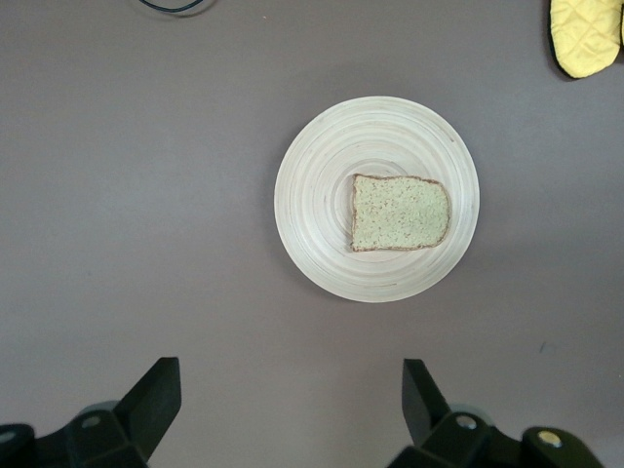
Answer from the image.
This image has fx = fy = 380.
Q1. I'm wondering how far the plate near (322, 195) is from the toast near (400, 213). (in centimeters)
A1. approx. 12.0 centimeters

Q2. Estimate the camera's range to the plate near (322, 195). (in centimeters)
A2. approx. 57.5 centimeters

Q3. Looking at this photo, what's the depth of pixel (578, 176) in centimeters?
A3. approx. 58.6 centimeters

